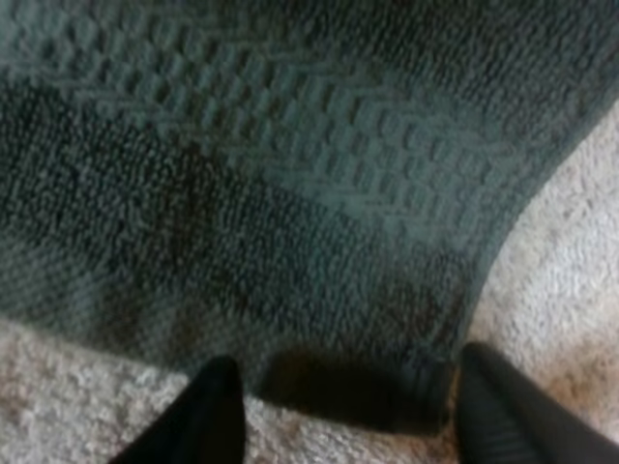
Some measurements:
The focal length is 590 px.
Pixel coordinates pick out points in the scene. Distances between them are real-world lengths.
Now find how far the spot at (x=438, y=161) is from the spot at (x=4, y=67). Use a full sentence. The spot at (x=4, y=67) and the spot at (x=438, y=161) sit about 7.7 centimetres from each other.
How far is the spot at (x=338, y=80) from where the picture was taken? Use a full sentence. The camera sees the spot at (x=338, y=80) at a depth of 10.7 centimetres.
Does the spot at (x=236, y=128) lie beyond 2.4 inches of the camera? yes
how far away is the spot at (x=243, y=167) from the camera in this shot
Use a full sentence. The depth of the spot at (x=243, y=167) is 10.6 centimetres.
